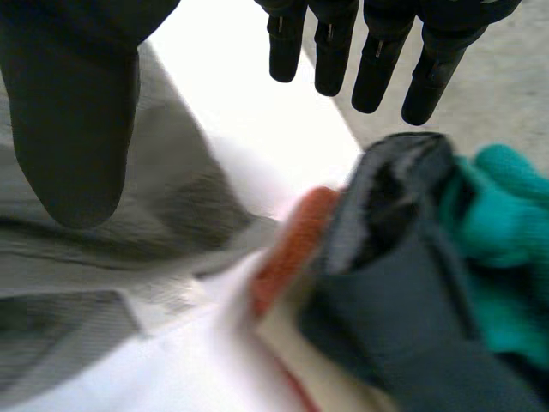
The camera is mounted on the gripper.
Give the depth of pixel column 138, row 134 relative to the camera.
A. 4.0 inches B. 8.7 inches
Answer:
B.
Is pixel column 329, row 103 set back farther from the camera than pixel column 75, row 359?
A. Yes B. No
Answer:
A.
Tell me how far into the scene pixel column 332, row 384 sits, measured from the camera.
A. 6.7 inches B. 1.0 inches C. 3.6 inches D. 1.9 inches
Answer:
A.
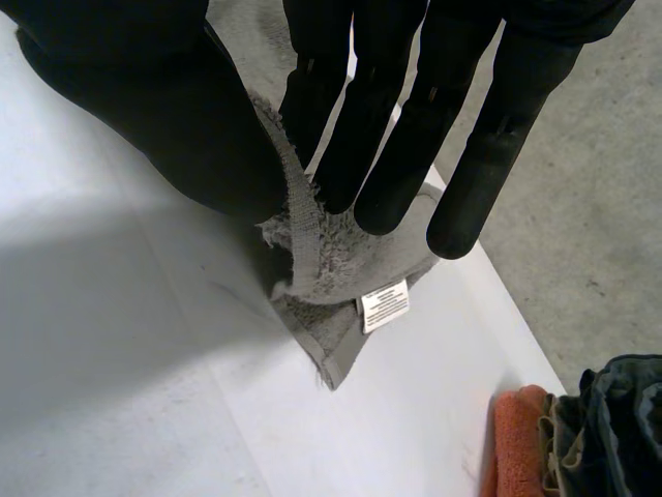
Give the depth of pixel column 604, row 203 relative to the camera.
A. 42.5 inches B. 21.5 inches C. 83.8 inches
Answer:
B.
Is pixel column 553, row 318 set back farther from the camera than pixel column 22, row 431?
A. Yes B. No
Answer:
A.
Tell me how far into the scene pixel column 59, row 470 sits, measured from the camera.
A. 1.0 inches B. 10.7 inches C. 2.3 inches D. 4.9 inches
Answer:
D.
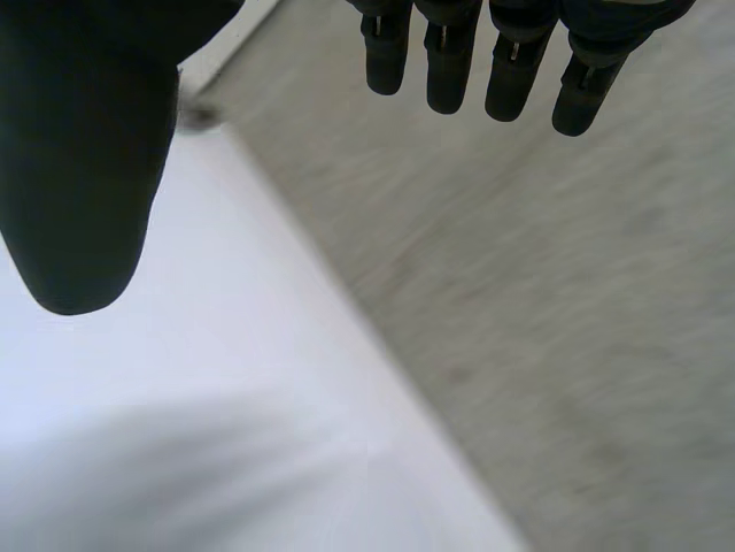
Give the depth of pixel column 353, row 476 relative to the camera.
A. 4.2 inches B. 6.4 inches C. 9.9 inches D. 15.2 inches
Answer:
D.
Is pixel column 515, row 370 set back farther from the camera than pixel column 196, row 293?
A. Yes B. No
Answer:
A.
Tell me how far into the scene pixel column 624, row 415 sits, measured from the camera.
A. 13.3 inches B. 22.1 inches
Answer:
B.
